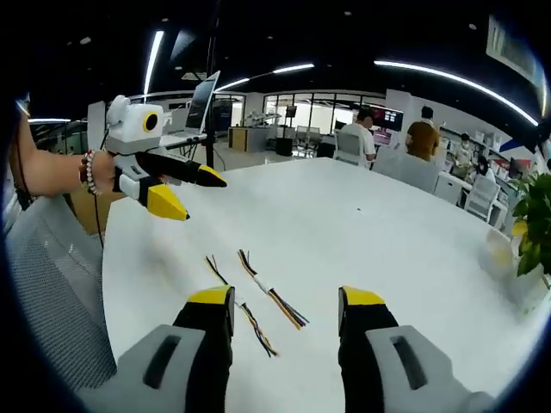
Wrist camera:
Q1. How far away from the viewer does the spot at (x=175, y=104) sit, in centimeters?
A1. 474.4

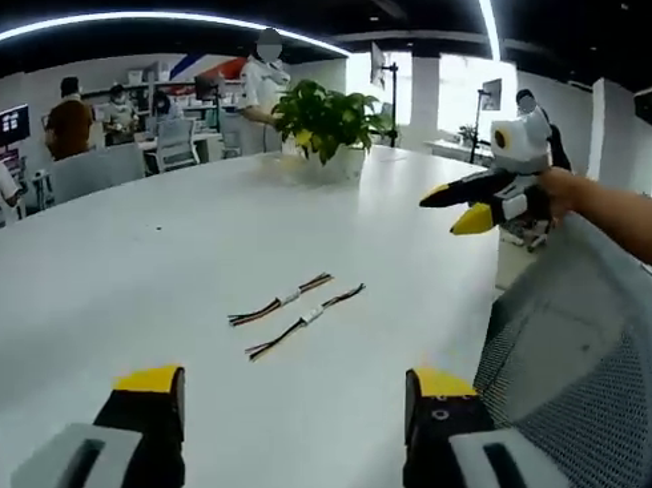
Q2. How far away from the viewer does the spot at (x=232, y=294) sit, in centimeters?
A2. 34.4

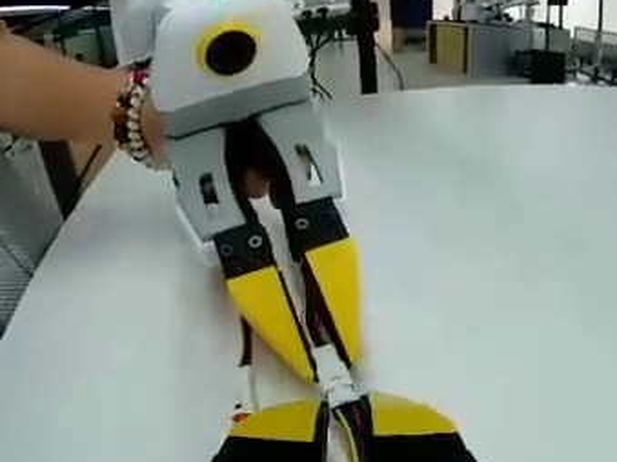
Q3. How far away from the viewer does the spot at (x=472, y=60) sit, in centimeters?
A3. 423.6

